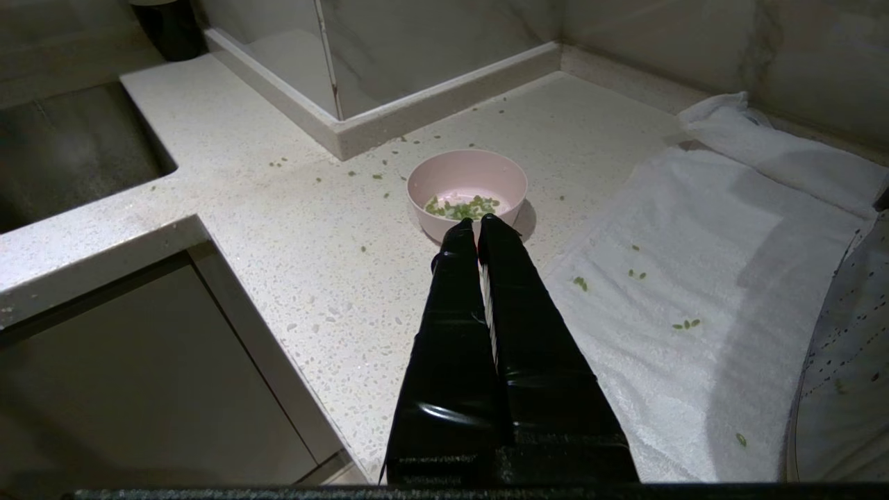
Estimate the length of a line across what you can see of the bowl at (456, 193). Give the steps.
Physical size: about 12.0 cm
Endpoints: (411, 204), (526, 177)
Size in the image = sqrt((526 - 411)^2 + (204 - 177)^2) = 118 px
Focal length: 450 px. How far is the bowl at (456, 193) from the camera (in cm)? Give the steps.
Distance from the camera = focal length * physical size / size in the image = 450 * 12.0 / 118 = 45.8 cm
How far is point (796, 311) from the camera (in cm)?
36.6
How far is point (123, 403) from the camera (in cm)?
58.0
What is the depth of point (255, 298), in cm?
40.6
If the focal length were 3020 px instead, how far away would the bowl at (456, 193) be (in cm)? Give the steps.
Distance from the camera = focal length * physical size / size in the image = 3020 * 12.0 / 118 = 307.1 cm
